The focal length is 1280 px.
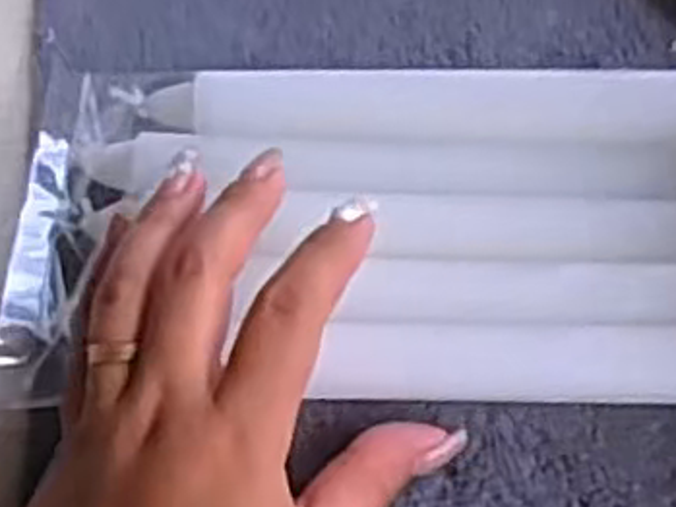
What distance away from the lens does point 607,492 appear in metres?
0.356

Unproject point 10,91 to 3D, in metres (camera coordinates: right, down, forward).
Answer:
(-0.112, -0.055, 0.437)

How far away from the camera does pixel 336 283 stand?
326 millimetres

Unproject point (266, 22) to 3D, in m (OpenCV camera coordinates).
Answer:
(-0.025, -0.082, 0.451)

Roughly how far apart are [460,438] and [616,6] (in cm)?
18.4

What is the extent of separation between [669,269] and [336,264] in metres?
0.114

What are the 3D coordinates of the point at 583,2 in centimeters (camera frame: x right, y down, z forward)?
(8.9, -9.1, 45.8)

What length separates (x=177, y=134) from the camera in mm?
399

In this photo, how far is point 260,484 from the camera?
0.312 metres

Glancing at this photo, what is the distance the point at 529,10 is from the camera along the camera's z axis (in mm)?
456

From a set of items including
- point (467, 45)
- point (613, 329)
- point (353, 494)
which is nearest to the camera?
point (353, 494)

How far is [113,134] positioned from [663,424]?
19.2cm

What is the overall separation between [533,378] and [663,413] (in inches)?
1.50

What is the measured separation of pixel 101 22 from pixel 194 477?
0.202 m

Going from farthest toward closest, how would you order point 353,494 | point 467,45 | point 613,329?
point 467,45, point 613,329, point 353,494

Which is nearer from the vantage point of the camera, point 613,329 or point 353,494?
point 353,494

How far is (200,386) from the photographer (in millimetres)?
318

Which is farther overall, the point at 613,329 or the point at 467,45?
the point at 467,45

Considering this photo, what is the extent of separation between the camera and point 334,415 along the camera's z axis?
1.215ft

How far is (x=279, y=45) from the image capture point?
445 millimetres

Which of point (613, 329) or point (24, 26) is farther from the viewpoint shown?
point (24, 26)

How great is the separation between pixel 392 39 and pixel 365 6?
0.75 inches

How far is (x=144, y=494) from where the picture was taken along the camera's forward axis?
30.9cm
